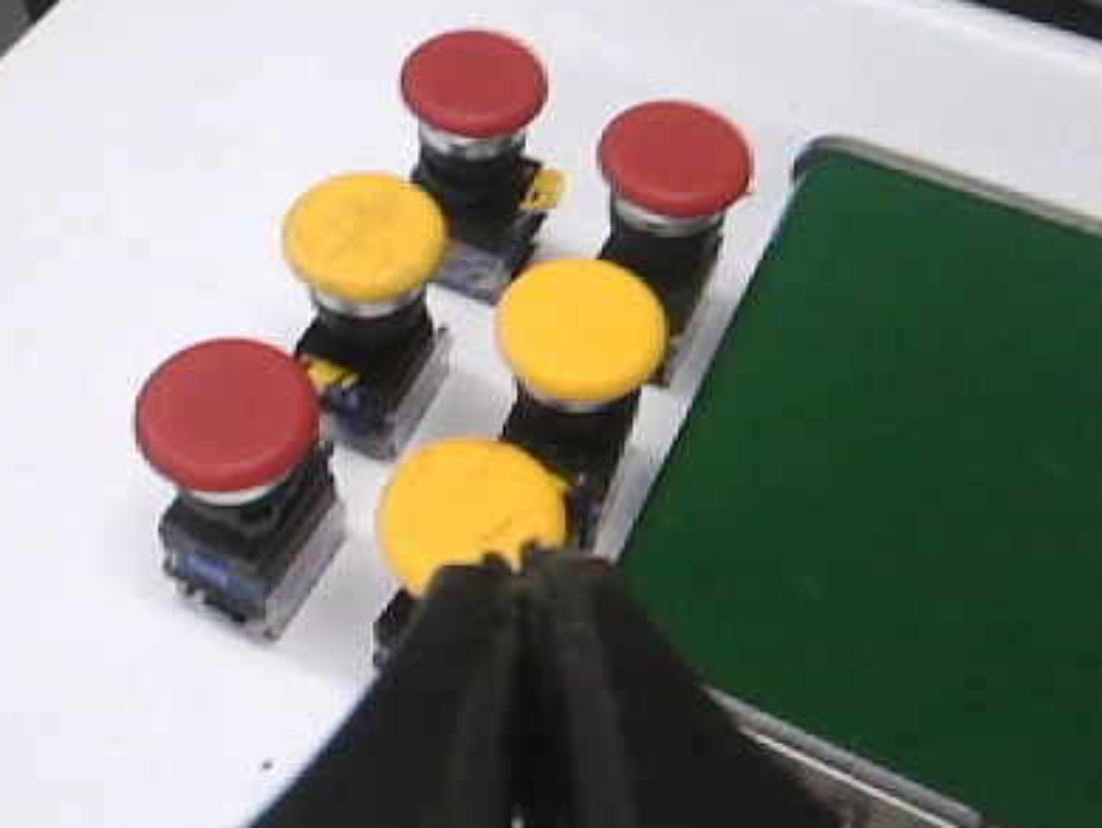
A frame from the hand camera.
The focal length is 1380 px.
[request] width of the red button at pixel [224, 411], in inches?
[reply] Approx. 1.5 inches
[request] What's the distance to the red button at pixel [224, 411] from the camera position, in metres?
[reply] Approx. 0.289 metres
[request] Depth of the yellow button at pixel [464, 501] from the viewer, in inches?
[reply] Approx. 10.9 inches
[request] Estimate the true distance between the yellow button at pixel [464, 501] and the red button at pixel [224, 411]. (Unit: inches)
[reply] Approx. 2.2 inches
